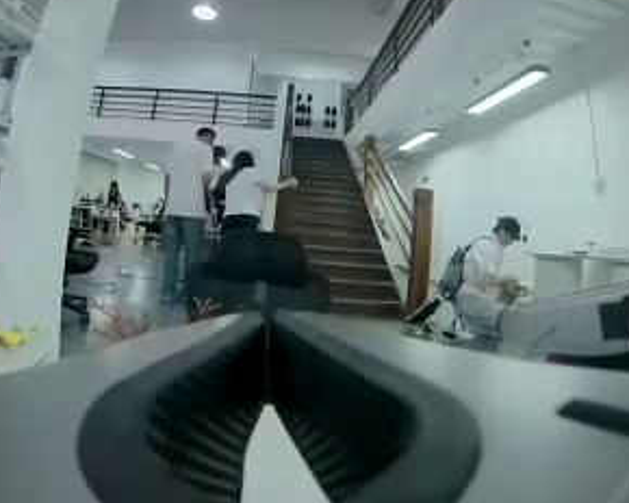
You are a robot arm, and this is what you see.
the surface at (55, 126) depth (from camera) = 3.2 ft
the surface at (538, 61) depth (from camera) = 8.3 ft
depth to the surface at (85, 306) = 6.4 ft
